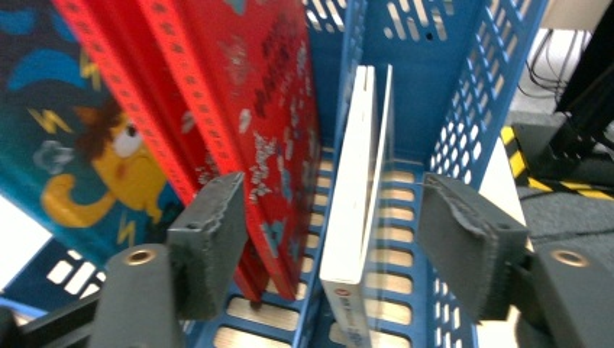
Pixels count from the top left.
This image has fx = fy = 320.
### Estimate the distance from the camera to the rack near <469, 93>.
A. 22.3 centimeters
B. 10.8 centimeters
A.

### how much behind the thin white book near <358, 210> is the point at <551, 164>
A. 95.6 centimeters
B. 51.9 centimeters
A.

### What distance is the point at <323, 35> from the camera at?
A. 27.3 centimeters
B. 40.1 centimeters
A.

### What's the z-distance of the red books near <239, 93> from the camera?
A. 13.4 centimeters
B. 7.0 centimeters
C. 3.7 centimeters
A.

